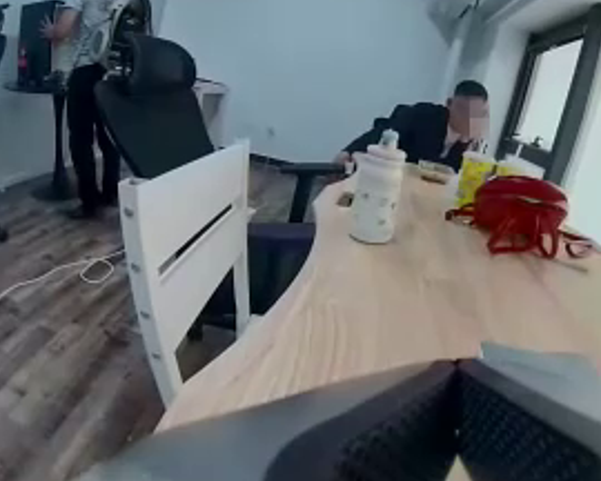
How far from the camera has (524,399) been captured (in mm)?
68

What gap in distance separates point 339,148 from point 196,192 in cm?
305.2

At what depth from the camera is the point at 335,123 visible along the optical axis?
331.3 cm

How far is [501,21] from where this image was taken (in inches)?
68.73

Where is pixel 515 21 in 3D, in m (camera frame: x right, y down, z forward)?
(1.334, -1.502, 1.629)

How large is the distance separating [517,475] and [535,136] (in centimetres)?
228.7

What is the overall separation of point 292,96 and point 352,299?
3.276m

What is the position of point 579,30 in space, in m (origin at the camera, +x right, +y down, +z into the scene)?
(1.395, -1.137, 1.127)

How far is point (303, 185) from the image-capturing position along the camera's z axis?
49.45 inches

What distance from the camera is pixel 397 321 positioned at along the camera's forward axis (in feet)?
1.264

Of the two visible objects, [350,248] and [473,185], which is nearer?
[350,248]

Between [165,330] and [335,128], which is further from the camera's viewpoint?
[335,128]

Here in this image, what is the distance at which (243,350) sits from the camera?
336mm

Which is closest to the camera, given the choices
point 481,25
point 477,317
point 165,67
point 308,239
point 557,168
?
point 477,317

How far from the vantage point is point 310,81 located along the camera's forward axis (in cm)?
322.4

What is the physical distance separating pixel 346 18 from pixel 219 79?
56.71 inches

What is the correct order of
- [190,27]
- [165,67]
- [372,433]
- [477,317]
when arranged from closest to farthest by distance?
[372,433] < [477,317] < [165,67] < [190,27]

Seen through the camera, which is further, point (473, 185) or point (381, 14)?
point (381, 14)

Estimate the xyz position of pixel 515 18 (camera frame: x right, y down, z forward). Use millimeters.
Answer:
(1305, -1486, 1591)

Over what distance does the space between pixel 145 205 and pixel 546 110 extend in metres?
2.180

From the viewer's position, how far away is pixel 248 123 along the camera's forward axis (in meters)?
3.555

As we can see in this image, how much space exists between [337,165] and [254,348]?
37.75 inches

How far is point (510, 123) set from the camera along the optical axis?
2000mm
